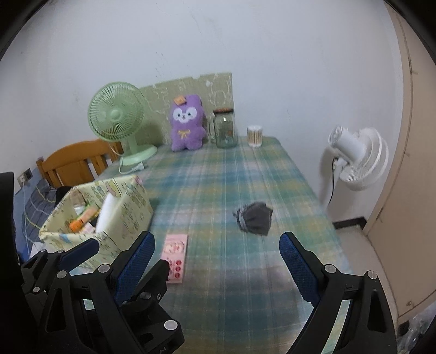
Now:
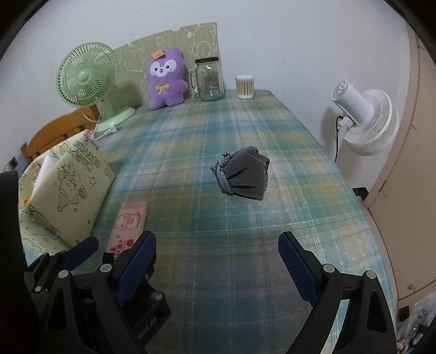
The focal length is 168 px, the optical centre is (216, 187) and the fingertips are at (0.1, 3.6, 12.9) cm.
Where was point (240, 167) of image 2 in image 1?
[254, 215]
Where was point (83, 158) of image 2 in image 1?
[136, 198]
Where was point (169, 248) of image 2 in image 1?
[206, 266]
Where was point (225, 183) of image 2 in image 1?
[244, 224]
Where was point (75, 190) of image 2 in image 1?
[132, 223]
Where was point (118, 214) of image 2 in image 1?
[164, 242]
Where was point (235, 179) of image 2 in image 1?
[250, 222]
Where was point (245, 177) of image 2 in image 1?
[257, 221]
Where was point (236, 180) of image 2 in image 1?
[250, 223]
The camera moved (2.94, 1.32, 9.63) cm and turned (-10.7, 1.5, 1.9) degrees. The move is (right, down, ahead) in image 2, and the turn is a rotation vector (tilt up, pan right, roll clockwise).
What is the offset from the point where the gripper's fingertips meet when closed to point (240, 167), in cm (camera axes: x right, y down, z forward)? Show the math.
In image 1: (254, 215)
Lens distortion: too large to triangulate
Estimated depth: about 16.4 cm
Right of the camera = (x - centre x) * depth / focal length = (240 - 216) * 16.4 / 168 = 2.3 cm
Down from the camera = (y - centre y) * depth / focal length = (167 - 187) * 16.4 / 168 = -2.0 cm
Offset = (right, down, depth) - fingertips = (2.3, -2.0, 16.4) - (0.1, 3.6, 12.9) = (2.2, -5.6, 3.5) cm
Is that point where the fingertips would close? no
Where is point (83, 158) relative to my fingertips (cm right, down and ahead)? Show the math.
In image 1: (136, 198)
Lens distortion: too large to triangulate
Estimated depth: about 17.0 cm
Right of the camera: about -17.8 cm
Down from the camera: about -4.0 cm
Offset = (right, down, depth) - fingertips = (-17.8, -4.0, 17.0) - (0.1, 3.6, 12.9) = (-17.9, -7.6, 4.1) cm
Is that point where the fingertips would close? no
